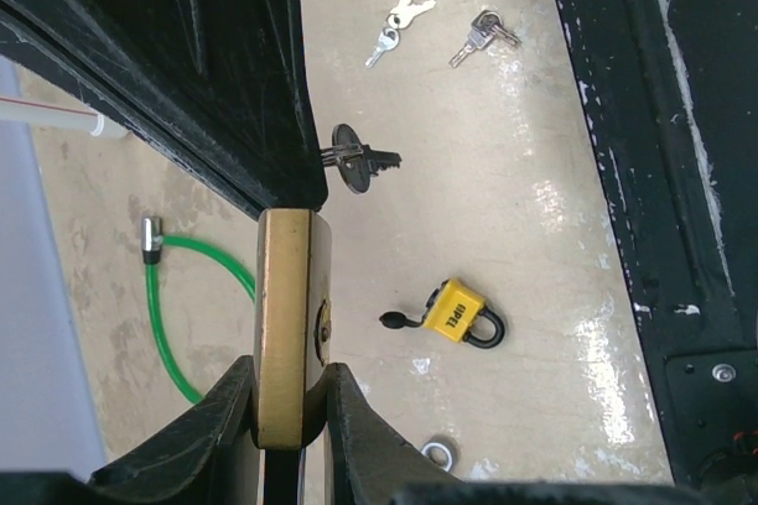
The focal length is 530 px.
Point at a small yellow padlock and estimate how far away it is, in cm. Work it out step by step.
Location: (455, 303)
Endpoints: (441, 333), (453, 278)
Size in pixels = sqrt((453 - 441)^2 + (333 - 278)^2) = 56 px
True size: about 4.7 cm
Distance = focal length * true size / size in pixels = 530 * 4.7 / 56 = 44.5 cm
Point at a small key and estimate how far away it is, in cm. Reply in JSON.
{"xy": [389, 34], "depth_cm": 47.5}
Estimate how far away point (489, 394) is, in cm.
46.8
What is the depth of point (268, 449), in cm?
8.9
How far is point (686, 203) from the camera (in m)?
0.372
